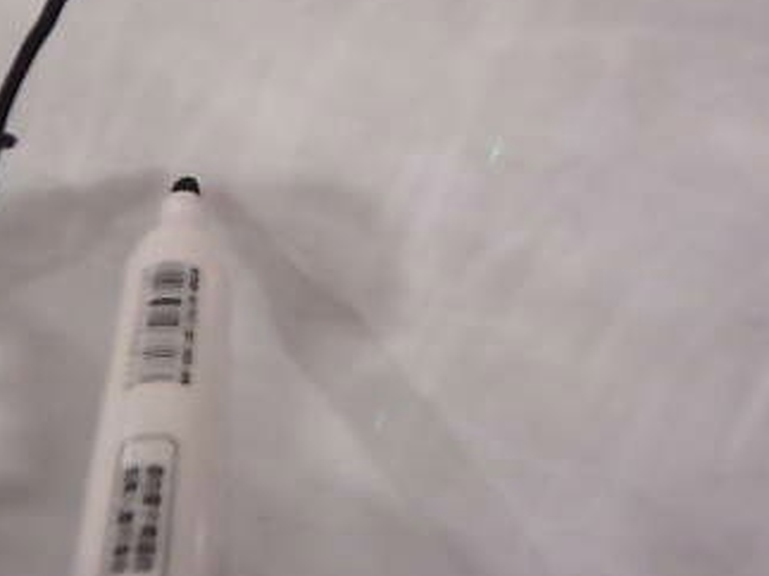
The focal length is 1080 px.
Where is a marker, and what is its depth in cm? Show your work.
Location: (144, 493)
Edge pixels: (86, 488), (216, 492)
Size in the image = sqrt((216 - 86)**2 + (492 - 488)**2) = 130 px
Physical size ~ 1.4 cm
Distance = focal length * physical size / size in the image = 1080 * 1.4 / 130 = 11.6 cm
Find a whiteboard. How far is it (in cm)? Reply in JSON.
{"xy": [601, 136], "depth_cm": 16.7}
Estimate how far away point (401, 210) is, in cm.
17.7
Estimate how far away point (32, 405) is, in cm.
20.5
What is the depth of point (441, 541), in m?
0.202
